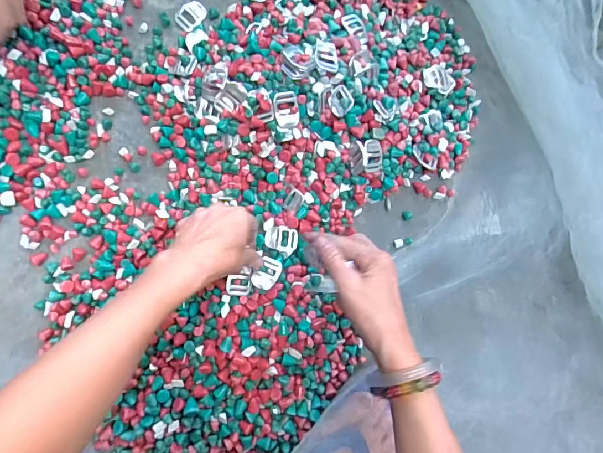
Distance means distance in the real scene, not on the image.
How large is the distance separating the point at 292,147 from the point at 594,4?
41.7 centimetres

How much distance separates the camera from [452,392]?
1.612ft

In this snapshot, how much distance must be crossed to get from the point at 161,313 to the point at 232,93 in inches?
10.35

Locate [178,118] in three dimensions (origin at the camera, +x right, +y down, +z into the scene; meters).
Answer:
(-0.146, -0.128, 0.476)

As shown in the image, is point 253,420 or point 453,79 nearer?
point 253,420

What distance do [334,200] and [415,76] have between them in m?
0.18

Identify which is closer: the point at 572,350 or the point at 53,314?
the point at 53,314

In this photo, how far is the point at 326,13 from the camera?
47.5 centimetres

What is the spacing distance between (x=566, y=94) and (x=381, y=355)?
383mm

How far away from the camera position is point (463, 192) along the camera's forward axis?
0.51 meters

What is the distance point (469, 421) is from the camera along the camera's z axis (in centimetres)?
48.5

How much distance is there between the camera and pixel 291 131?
1.524 ft

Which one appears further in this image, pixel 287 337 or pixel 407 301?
pixel 407 301

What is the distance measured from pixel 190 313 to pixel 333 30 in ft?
1.19

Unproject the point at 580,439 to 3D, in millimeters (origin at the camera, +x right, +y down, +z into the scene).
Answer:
(353, 270, 507)

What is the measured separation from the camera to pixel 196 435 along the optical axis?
449 millimetres

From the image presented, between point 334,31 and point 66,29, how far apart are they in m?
0.31

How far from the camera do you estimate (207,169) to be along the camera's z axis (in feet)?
1.52

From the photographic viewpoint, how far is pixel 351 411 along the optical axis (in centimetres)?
44.6

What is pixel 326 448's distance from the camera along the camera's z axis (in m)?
0.42

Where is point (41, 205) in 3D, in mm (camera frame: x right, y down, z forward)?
(-300, -24, 462)
